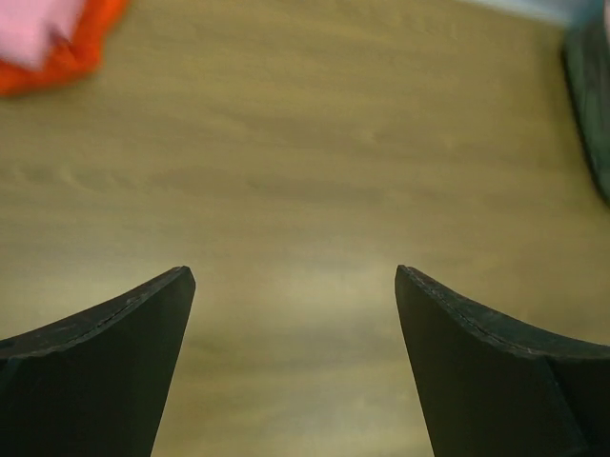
- Estimate the distance from the camera to point 41,249. [mm]
- 300mm
- Depth of point 421,111 from the viewer (mm)?
- 448mm
- For point 153,421 and point 170,29, whose distance to the camera is larger?
- point 170,29
- Which sits further from the lens, point 21,85 or point 195,48?
- point 195,48
- I want to know how far point 350,268 is from the camera. [mm]
- 376mm
